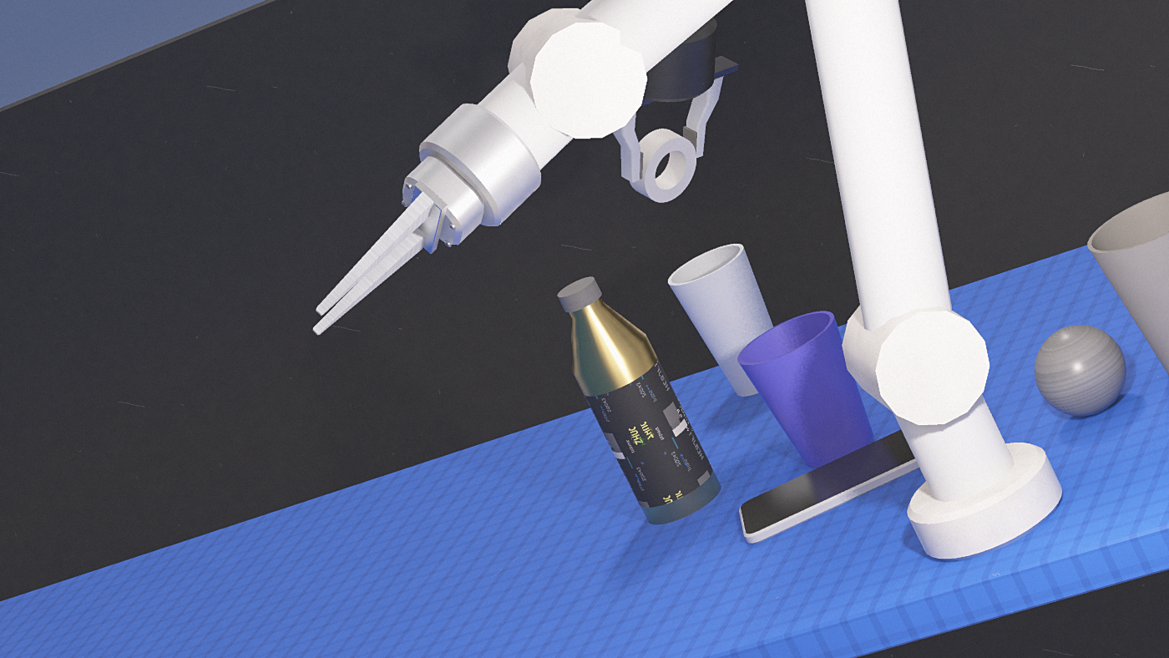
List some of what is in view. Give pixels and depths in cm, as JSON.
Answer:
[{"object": "bottle", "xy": [636, 408], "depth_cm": 274.4}]

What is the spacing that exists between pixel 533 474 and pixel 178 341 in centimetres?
68.8

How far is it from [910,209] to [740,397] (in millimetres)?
595

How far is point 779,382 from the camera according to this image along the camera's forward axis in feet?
8.86

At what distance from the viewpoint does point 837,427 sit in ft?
8.90

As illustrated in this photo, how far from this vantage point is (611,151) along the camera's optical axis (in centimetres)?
337.2

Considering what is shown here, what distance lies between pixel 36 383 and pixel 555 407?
1.791 ft

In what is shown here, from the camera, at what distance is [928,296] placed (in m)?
2.41

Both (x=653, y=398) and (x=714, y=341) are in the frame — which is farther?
(x=714, y=341)

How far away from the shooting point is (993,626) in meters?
3.45

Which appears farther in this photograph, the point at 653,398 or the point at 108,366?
the point at 108,366

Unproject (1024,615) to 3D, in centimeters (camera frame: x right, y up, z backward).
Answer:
(40.5, -26.4, -343.8)

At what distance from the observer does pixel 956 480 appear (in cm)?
243.8

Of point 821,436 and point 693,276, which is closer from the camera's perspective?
point 821,436

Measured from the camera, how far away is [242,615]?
9.988 feet

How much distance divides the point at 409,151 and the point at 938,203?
49.9cm

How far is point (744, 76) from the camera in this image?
3.30 m

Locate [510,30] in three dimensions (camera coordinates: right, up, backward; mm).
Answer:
(-66, 268, -3353)
